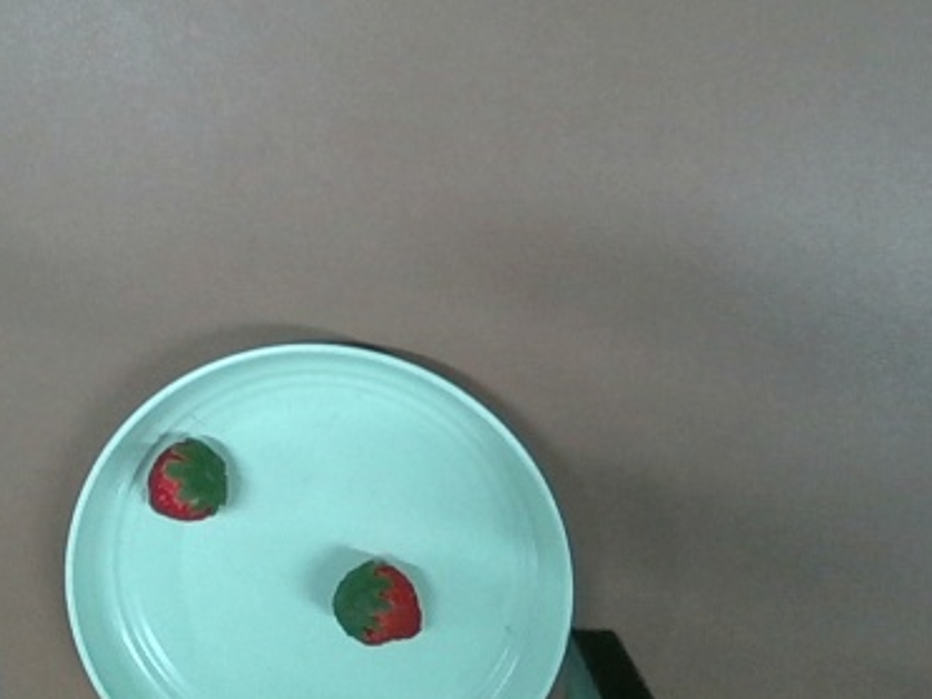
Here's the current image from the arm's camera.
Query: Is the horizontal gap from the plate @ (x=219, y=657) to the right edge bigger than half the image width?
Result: Yes.
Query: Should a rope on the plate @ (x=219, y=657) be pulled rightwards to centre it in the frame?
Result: Yes.
